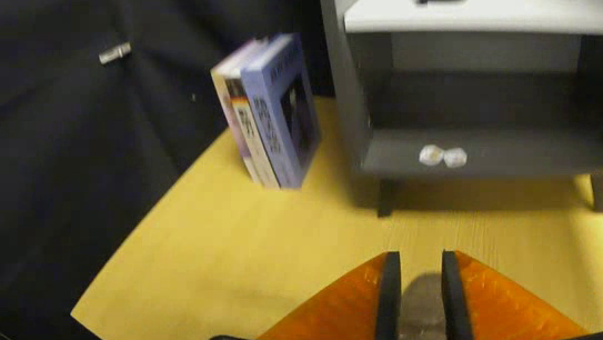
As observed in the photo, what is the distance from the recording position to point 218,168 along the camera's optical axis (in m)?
0.707

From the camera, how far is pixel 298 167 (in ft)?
2.026

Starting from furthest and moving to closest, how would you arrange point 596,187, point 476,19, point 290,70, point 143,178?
point 143,178 → point 290,70 → point 596,187 → point 476,19

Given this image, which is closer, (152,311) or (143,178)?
(152,311)

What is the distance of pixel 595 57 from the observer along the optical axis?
398 millimetres

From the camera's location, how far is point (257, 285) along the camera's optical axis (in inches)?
19.02

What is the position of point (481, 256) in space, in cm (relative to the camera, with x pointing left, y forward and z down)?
(-22.9, 43.6, 14.2)

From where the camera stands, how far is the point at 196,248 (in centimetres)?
55.4

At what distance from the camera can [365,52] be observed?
0.428m

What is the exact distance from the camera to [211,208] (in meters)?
0.623

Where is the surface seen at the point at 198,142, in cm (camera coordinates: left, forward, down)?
(32.7, 111.2, -8.4)

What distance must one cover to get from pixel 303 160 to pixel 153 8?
662mm

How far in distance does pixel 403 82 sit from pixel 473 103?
143 millimetres

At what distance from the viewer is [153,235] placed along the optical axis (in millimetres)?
585

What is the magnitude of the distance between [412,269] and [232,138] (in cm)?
49.2

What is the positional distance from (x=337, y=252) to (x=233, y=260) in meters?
0.154

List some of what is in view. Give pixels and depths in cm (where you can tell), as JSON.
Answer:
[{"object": "shoe cabinet", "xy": [492, 150], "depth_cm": 41.2}, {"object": "black cloth wall", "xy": [31, 61]}, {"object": "wooden floor", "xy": [220, 261], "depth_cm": 52.7}]

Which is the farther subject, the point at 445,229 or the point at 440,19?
the point at 445,229
